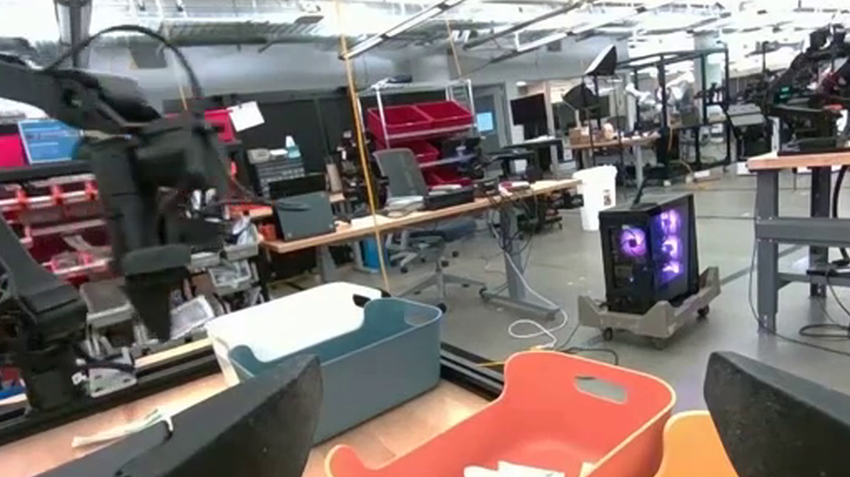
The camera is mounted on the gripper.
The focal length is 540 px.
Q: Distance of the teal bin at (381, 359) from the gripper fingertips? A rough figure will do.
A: 43 centimeters
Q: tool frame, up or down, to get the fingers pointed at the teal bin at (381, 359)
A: down
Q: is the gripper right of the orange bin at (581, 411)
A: no
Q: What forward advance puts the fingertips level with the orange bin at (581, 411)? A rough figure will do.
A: 26 centimeters
